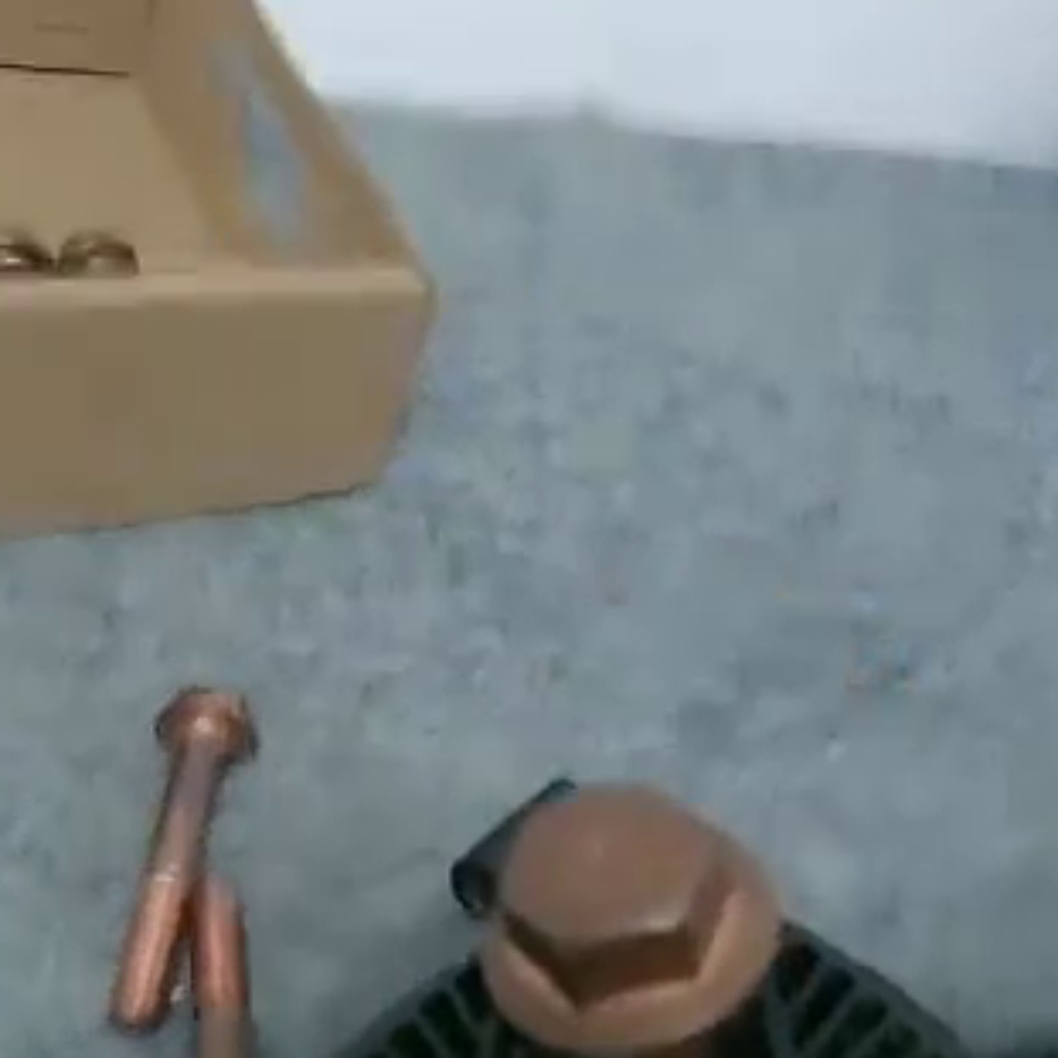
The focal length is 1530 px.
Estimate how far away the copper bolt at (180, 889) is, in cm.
31.8
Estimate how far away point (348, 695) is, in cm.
35.4
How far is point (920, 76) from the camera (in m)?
0.621
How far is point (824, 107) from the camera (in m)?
0.611
